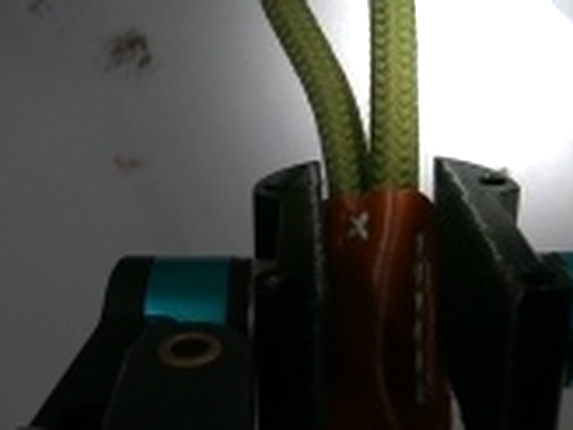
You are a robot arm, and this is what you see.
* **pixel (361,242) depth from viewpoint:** 9 cm.
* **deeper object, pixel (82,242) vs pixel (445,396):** Pixel (82,242).
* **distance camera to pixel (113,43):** 32 cm.
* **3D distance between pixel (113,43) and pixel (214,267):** 25 cm.
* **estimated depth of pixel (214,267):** 8 cm.
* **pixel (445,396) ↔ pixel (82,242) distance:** 20 cm.
